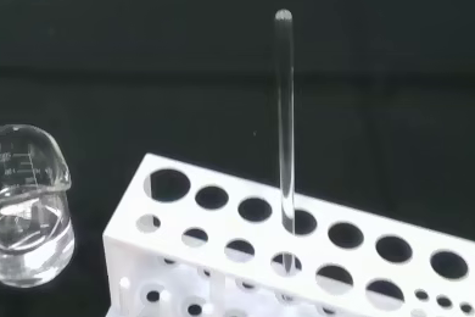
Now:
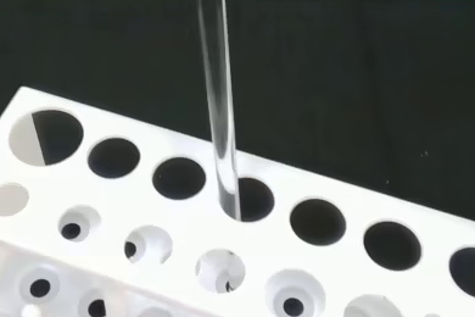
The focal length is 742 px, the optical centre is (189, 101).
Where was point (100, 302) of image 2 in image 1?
[195, 306]
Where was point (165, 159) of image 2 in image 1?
[244, 198]
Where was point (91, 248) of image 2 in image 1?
[204, 252]
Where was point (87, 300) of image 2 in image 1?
[186, 304]
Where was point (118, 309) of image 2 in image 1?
[217, 299]
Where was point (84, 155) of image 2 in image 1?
[192, 196]
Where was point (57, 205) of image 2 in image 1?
[179, 227]
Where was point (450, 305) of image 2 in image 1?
[431, 283]
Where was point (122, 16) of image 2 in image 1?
[194, 110]
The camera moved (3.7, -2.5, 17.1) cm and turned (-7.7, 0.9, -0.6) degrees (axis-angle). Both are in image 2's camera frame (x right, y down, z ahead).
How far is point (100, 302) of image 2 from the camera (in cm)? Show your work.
Match in image 1: (195, 306)
Lens distortion: small
With the camera's turn undone = (195, 306) rotated by (7.7, -0.9, 0.6) degrees = (182, 202)
Parallax in y = 202 − 302 = -100 px
Pixels from centre = 202 − 101 = 101 px
Depth = (focal length × move down − pixels from centre × move ahead) ÷ parallax = (742 × (-2.5) − 101 × 17.1) ÷ (-100) = (-1855 − 1727.1) ÷ (-100) = -3582.1 ÷ (-100) = 35.8 cm
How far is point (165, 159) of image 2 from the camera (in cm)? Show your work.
Match in image 1: (244, 198)
Lens distortion: small
With the camera's turn undone = (244, 198) rotated by (7.7, -0.9, 0.6) degrees = (231, 98)
Parallax in x = 231 − 165 = 66 px
Pixels from centre = 231 − 189 = 42 px
Depth = (focal length × move right − pixels from centre × move ahead) ÷ parallax = (742 × 3.7 − 42 × 17.1) ÷ 66 = (2745.4 − 718.2) ÷ 66 = 2027.2 ÷ 66 = 30.7 cm
